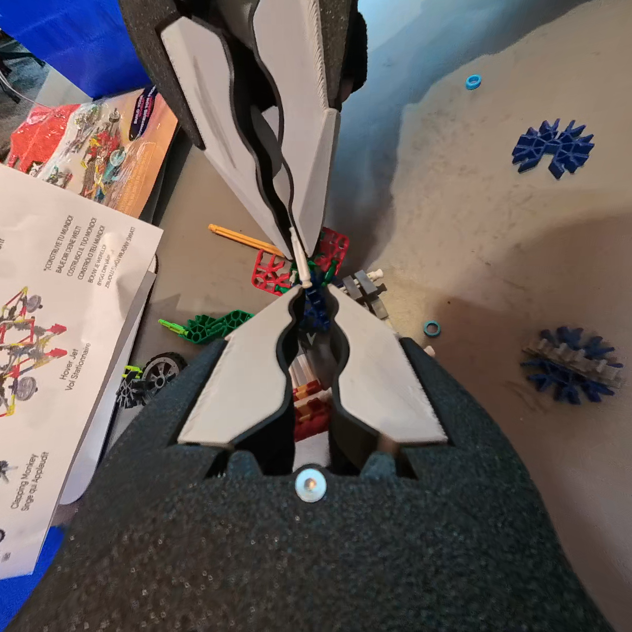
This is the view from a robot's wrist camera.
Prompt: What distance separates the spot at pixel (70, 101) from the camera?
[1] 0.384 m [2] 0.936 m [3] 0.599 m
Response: [1] 0.384 m

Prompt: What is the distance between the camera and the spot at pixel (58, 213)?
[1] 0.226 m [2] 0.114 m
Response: [2] 0.114 m

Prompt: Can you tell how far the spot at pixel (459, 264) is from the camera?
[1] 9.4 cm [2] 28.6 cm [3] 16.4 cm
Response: [3] 16.4 cm

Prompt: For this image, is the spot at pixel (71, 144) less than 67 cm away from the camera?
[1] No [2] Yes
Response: [2] Yes

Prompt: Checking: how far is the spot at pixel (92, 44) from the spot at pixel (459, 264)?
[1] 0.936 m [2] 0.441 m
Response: [2] 0.441 m

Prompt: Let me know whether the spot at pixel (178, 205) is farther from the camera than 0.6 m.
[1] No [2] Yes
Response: [1] No

